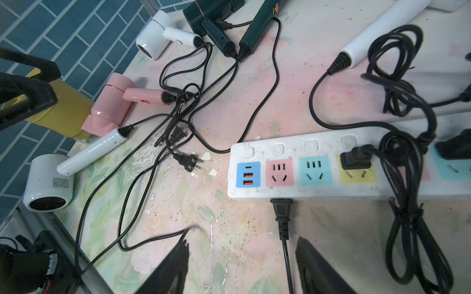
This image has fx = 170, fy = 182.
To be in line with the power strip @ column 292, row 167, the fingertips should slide 6.8 centimetres right.
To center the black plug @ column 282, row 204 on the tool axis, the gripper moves 5.4 centimetres right and 5.6 centimetres down.
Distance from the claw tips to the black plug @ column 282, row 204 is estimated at 12.0 centimetres.
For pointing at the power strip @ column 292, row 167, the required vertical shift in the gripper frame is down.
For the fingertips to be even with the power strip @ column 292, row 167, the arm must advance 11.7 centimetres.
